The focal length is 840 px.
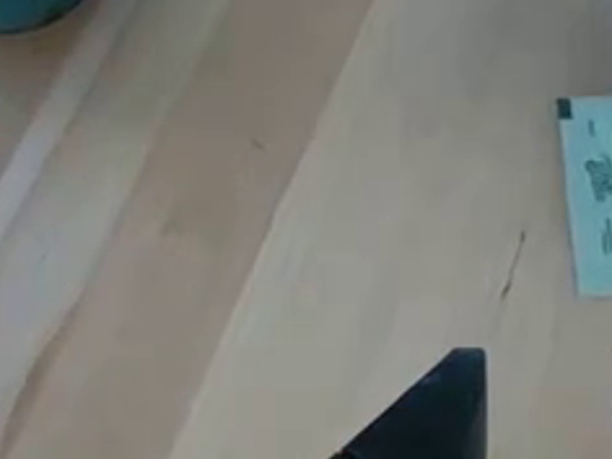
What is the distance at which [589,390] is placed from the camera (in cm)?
22.2

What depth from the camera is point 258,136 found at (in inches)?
10.82

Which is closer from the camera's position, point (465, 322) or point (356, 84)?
point (465, 322)

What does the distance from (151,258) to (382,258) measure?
7.2cm

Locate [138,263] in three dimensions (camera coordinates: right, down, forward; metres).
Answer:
(-0.050, 0.011, 0.271)

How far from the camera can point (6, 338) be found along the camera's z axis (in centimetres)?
27.5

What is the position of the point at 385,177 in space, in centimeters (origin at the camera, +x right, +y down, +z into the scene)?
(2.5, -1.6, 25.8)

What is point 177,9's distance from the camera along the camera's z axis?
0.980 ft

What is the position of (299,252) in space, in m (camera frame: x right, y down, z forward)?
(-0.001, 0.007, 0.258)

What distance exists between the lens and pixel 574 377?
22.4 centimetres

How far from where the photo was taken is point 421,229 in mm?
250

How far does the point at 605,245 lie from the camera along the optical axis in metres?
0.23

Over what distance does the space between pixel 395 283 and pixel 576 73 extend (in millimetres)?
87

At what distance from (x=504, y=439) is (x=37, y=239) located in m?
0.16

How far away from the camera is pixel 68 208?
284 millimetres

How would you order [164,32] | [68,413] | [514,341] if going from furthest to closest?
[164,32]
[68,413]
[514,341]

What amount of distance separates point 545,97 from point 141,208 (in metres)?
0.13

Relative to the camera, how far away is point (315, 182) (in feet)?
0.87

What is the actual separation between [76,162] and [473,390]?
0.22 metres

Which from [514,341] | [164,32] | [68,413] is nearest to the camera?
[514,341]

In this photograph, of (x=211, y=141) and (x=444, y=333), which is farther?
(x=211, y=141)

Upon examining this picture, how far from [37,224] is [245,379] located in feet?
0.29
